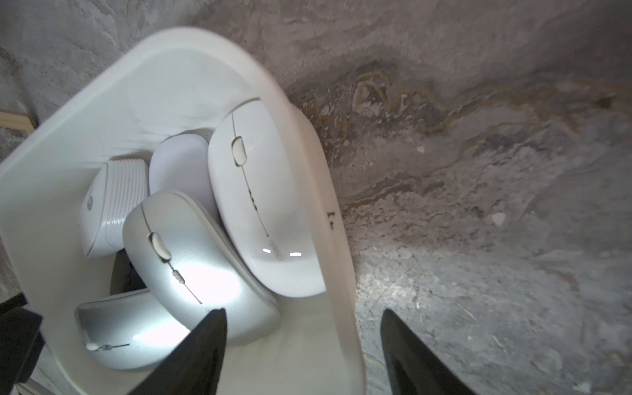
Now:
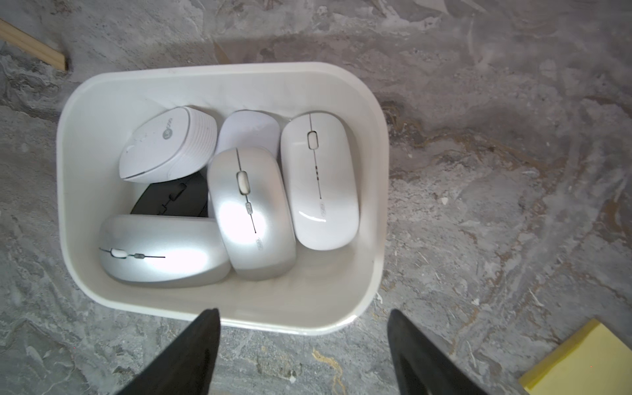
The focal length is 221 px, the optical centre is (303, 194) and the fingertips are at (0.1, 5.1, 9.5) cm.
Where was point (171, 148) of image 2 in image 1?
[96, 219]
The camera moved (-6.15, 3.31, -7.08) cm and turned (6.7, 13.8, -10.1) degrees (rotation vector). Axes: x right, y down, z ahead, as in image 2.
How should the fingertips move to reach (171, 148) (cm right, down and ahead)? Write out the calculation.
Match in image 1: (96, 219)
Lens distortion: small
Corrected for the turn = (96, 219) rotated by (-6.7, -13.8, 10.1) degrees = (-45, 203)
Shift in x = -45 - 171 = -216 px
Pixels from centre = -45 - 303 = -348 px
Depth = (focal length * move right - pixels from centre * move ahead) / shift = (221 * (-6.15) - (-348) * (-7.08)) / (-216) = (-1359.15 - 2463.84) / (-216) = -3822.99 / (-216) = 17.7 cm
Right of the camera ≈ -10.6 cm
Down from the camera ≈ -3.4 cm
From the fingertips = (right, down, depth) - fingertips = (-10.6, -3.4, 17.7) - (0.1, 5.1, 9.5) = (-10.7, -8.5, 8.2) cm
Between the fingers? no
